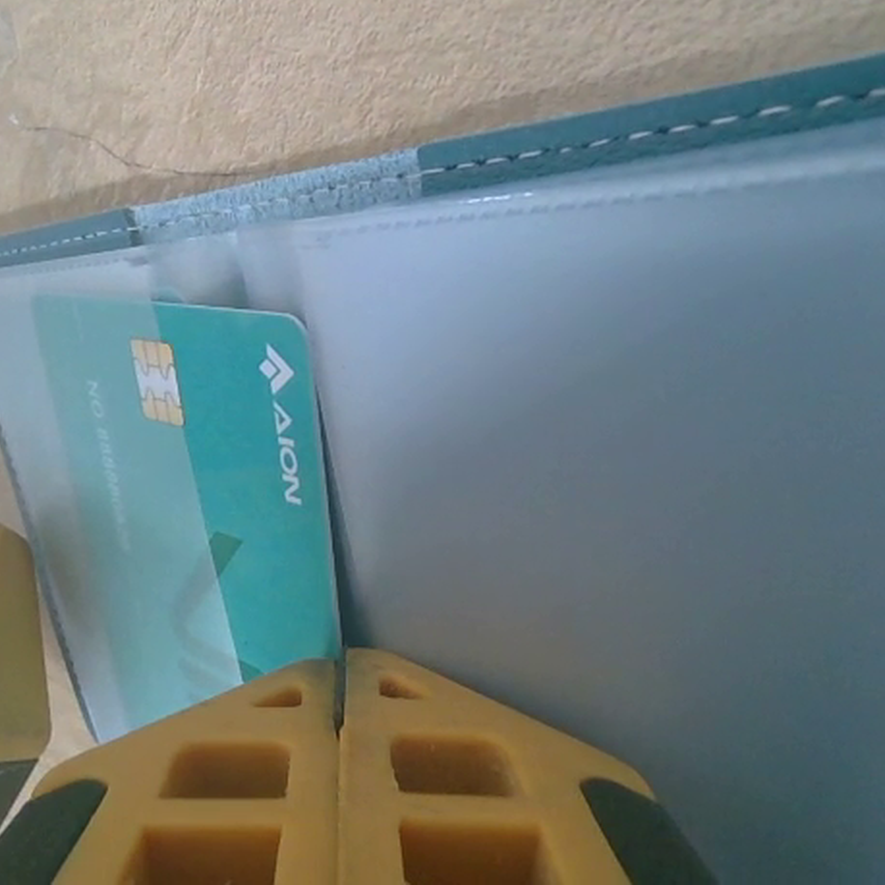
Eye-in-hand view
the teal-green credit card left-right offset from the fingertips: Left 2.1cm.
forward reach from fingertips to the teal-green credit card: 1.9cm.
